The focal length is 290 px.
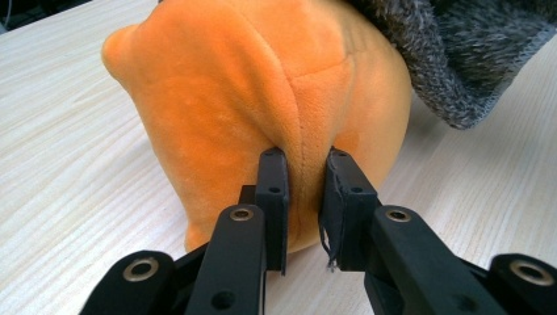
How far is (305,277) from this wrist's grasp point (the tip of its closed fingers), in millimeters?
62

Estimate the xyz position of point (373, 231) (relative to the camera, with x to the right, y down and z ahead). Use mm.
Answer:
(24, 18, 70)

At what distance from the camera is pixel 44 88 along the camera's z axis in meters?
0.242

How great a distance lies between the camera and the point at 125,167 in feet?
0.619

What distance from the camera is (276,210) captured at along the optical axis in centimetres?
7.6

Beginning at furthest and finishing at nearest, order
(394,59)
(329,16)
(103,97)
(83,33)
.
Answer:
(83,33), (103,97), (394,59), (329,16)

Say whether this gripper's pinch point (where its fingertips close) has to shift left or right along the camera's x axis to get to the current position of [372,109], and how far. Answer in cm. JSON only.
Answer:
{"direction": "right", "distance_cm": 2.5}

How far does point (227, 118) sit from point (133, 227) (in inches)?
4.19

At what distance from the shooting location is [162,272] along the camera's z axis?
0.187 feet

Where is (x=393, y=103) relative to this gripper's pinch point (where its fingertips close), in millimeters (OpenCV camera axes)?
(37, -29, 1)

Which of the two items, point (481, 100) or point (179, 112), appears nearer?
point (179, 112)

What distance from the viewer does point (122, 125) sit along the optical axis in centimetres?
21.2

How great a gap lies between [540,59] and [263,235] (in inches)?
12.67

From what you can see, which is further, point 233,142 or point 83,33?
point 83,33

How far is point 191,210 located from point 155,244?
0.055 metres

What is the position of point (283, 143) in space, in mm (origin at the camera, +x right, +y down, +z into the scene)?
(1, -5, 95)

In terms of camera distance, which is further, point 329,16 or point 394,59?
point 394,59

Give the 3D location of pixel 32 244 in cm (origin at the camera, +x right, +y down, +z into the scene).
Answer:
(-13.7, 4.8, 15.7)

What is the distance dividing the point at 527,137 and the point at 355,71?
178 millimetres

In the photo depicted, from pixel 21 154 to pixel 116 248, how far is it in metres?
0.113

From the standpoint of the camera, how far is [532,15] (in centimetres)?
12.1

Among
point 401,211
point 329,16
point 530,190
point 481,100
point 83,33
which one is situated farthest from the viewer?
point 83,33

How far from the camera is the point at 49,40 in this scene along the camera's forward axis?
0.293 meters

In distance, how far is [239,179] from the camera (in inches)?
4.07

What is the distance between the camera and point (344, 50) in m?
0.093

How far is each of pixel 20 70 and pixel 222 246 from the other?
12.52 inches

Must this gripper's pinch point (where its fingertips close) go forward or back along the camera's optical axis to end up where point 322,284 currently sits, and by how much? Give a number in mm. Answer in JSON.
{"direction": "forward", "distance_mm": 28}
